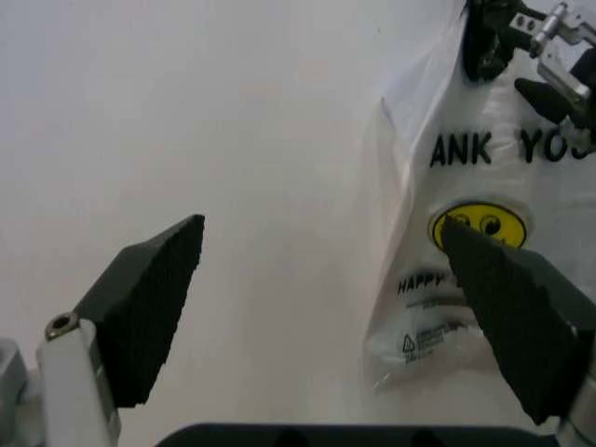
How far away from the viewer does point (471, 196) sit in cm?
39.3

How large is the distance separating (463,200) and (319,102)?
21.3cm

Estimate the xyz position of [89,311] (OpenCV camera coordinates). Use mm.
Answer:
(-51, 16, 74)

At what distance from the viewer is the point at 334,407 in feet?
1.54

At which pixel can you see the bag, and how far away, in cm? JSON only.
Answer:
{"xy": [494, 186], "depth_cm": 38.3}

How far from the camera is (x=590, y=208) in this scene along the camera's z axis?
0.36 metres

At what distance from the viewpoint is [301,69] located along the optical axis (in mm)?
361

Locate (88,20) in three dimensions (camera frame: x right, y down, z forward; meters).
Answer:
(-0.229, -0.171, 0.331)

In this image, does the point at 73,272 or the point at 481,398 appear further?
the point at 481,398

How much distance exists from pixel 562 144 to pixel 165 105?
18.55 inches

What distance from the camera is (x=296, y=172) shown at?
387 mm

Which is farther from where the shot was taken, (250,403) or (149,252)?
(250,403)

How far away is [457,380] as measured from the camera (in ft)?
1.55

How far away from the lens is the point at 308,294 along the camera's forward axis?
42.5cm

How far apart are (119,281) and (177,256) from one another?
0.02 metres

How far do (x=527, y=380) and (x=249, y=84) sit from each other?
0.34 meters

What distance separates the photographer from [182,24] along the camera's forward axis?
0.34m
